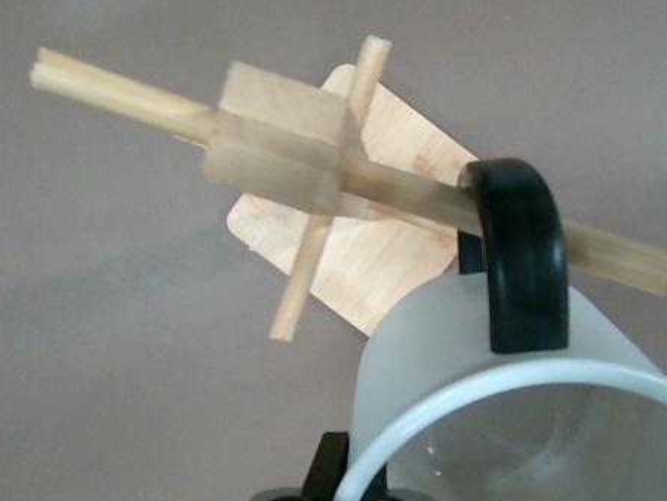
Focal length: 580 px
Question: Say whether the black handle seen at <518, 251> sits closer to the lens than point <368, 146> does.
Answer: yep

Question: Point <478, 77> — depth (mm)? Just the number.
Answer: 443

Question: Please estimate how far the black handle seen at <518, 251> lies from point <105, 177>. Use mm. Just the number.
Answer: 428

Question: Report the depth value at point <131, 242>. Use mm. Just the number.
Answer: 475

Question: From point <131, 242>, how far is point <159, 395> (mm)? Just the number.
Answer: 125

